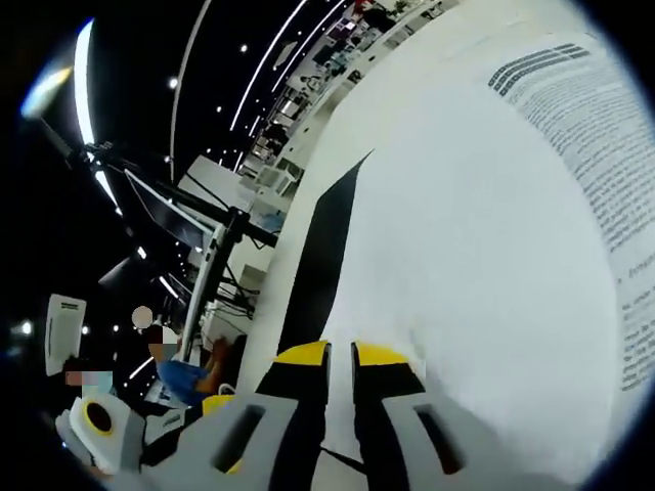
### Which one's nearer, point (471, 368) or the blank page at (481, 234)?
point (471, 368)

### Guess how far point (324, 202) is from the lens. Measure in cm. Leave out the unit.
32.7

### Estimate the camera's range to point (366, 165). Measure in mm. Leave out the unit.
251

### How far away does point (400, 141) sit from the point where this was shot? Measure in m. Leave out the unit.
0.201

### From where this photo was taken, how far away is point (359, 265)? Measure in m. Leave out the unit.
0.175

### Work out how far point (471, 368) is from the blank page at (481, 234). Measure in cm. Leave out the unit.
6.3

